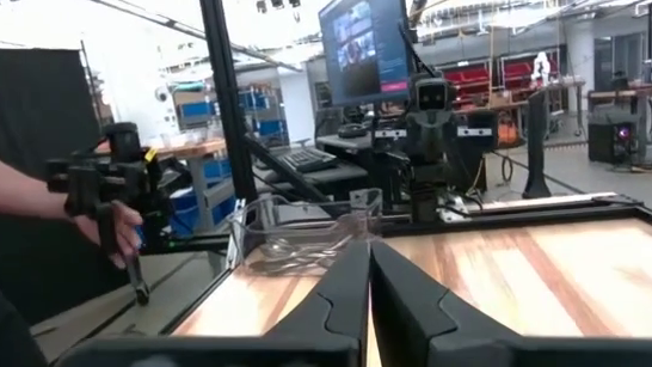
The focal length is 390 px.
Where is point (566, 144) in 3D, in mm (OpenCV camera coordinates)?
(3360, -549, 5302)

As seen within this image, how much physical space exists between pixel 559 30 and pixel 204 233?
5781 mm

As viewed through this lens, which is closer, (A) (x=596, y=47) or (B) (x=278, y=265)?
(B) (x=278, y=265)

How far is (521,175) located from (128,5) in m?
4.679

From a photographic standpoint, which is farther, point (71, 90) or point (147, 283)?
point (147, 283)

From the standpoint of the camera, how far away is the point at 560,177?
175.86 inches

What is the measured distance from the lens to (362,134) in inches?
59.17

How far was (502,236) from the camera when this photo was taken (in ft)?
2.242

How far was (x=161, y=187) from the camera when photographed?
875mm

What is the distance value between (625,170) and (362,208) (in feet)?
16.756

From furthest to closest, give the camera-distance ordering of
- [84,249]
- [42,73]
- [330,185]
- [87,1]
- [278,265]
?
1. [87,1]
2. [84,249]
3. [42,73]
4. [330,185]
5. [278,265]

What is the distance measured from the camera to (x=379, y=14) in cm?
123.0

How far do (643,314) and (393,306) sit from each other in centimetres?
48.1

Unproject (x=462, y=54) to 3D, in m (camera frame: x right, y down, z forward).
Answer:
(1.829, -1.721, 5.152)

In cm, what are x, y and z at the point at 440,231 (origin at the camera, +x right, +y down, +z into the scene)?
(22.5, 9.5, 75.5)

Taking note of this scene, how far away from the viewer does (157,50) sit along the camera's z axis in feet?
14.192

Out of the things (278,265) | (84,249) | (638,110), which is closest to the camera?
(278,265)

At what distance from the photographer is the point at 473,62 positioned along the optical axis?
5.157m

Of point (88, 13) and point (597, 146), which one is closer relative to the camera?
point (88, 13)

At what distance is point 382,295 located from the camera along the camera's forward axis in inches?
3.31

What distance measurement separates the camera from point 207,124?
15.702 feet

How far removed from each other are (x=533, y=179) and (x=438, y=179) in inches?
143.05

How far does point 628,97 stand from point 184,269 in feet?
18.495
